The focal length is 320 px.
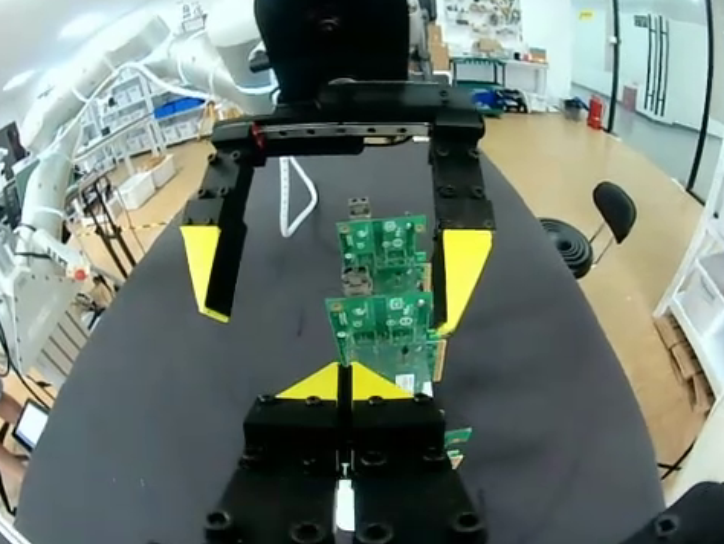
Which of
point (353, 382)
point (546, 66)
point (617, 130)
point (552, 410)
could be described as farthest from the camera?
point (546, 66)

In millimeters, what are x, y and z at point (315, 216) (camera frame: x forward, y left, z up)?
(525, 77, 92)

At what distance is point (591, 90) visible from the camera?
2984 mm

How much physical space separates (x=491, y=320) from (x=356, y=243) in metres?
0.186

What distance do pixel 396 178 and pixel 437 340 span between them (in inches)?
18.36

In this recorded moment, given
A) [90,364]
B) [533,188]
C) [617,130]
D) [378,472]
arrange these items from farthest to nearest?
[617,130] → [533,188] → [90,364] → [378,472]

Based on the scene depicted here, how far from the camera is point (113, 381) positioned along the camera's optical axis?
29.2cm

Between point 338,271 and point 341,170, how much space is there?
0.314 metres

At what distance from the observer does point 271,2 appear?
9.2cm

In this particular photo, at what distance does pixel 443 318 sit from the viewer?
0.109 meters

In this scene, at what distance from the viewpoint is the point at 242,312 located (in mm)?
374

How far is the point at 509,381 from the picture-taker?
270mm

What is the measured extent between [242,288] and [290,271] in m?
0.070

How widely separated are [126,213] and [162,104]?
222.8 centimetres

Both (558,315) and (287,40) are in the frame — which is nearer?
(287,40)

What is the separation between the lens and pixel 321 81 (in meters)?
0.138

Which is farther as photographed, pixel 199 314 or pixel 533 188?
pixel 533 188

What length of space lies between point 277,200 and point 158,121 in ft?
15.110

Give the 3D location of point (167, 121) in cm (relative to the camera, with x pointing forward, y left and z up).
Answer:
(368.9, 284.2, 214.7)

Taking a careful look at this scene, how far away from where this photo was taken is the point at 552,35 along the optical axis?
278.8 cm

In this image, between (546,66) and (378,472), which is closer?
(378,472)

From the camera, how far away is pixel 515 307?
13.23 inches

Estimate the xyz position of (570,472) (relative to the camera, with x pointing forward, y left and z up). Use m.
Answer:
(0.188, -0.174, -0.172)
